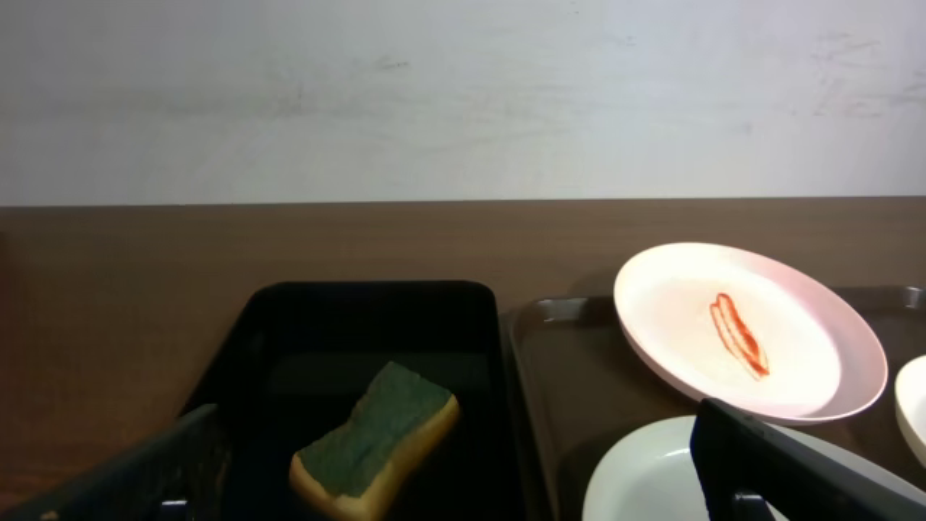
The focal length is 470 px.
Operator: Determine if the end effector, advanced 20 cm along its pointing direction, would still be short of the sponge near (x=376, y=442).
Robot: No.
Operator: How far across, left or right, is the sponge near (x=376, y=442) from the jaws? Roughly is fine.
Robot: 5 cm left.
